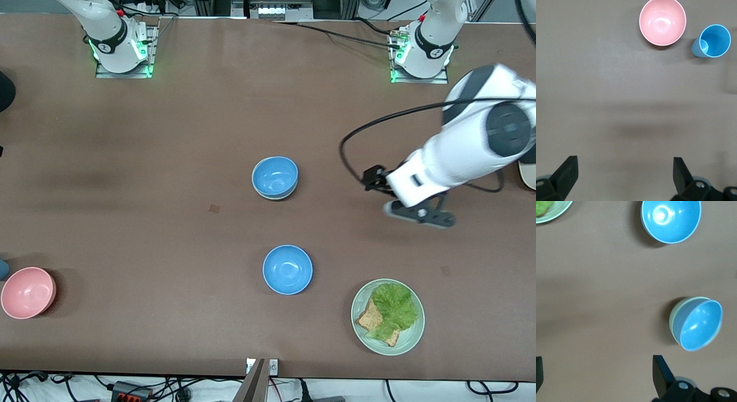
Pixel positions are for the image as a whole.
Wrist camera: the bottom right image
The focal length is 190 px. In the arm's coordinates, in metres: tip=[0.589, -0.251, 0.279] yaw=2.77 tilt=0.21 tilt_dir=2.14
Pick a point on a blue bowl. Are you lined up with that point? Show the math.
Blue bowl: pixel (700, 325)
Where the gripper would land: (585, 290)
Error right in the picture ≈ 0.293 m
Error up in the picture ≈ -0.104 m
Picture right, in the arm's axes = (cos(yaw), sin(yaw)) = (cos(2.77), sin(2.77)) = (-0.932, 0.363)
Picture up, in the arm's axes = (-sin(yaw), cos(yaw)) = (-0.363, -0.932)
Move = error right · picture right + error up · picture up = 0.293 · (-0.932, 0.363) + (-0.104) · (-0.363, -0.932) = (-0.235, 0.203) m
Target = tip + move = (0.589, -0.251) + (-0.235, 0.203) = (0.354, -0.048) m
Length of the move = √((-0.235)² + 0.203²) = 0.311 m
Lined up (within 0.02 m)? 0.311 ≥ 0.02, so no
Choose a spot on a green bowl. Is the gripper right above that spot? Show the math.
Green bowl: pixel (671, 322)
Where the gripper would land: (585, 290)
Error right in the picture ≈ 0.203 m
Error up in the picture ≈ -0.081 m
Picture right, in the arm's axes = (cos(yaw), sin(yaw)) = (cos(2.77), sin(2.77)) = (-0.932, 0.363)
Picture up, in the arm's axes = (-sin(yaw), cos(yaw)) = (-0.363, -0.932)
Move = error right · picture right + error up · picture up = 0.203 · (-0.932, 0.363) + (-0.081) · (-0.363, -0.932) = (-0.160, 0.149) m
Target = tip + move = (0.589, -0.251) + (-0.160, 0.149) = (0.429, -0.102) m
Length of the move = √((-0.160)² + 0.149²) = 0.219 m
Lined up (within 0.02 m)? 0.219 ≥ 0.02, so no
